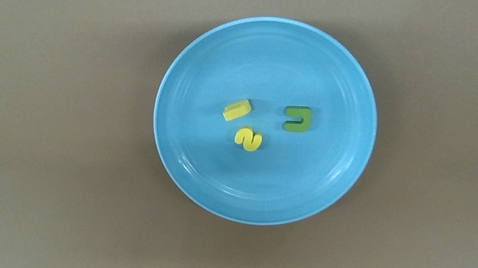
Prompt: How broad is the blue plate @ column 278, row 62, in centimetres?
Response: 19.5 cm

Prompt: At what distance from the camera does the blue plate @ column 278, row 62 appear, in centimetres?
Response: 31.4 cm

